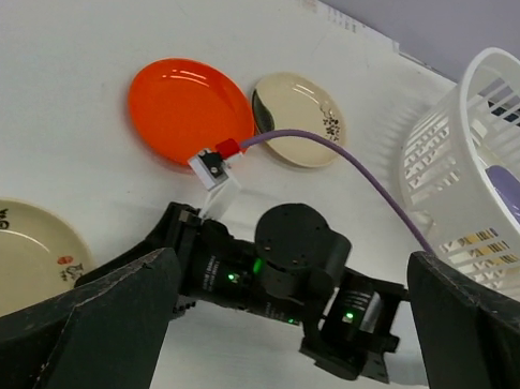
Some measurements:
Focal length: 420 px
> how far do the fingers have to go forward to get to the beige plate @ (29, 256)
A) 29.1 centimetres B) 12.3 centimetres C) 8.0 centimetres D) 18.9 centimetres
B
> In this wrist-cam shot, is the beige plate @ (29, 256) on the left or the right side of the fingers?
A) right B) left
B
